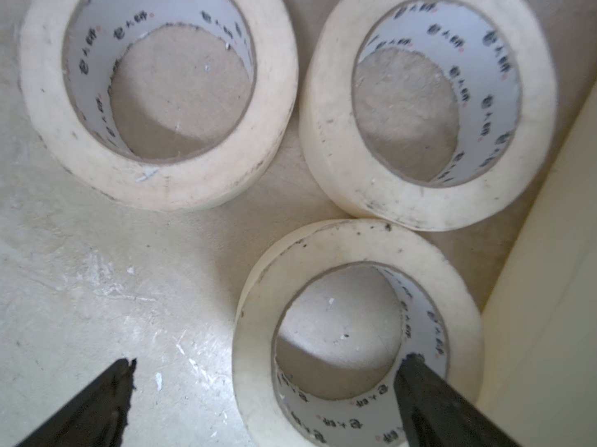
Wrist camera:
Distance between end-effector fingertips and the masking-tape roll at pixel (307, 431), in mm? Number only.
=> 50
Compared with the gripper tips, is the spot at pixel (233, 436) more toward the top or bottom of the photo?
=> bottom
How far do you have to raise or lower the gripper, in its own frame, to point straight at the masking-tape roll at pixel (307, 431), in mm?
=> down by 46
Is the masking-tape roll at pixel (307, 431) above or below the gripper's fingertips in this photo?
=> below
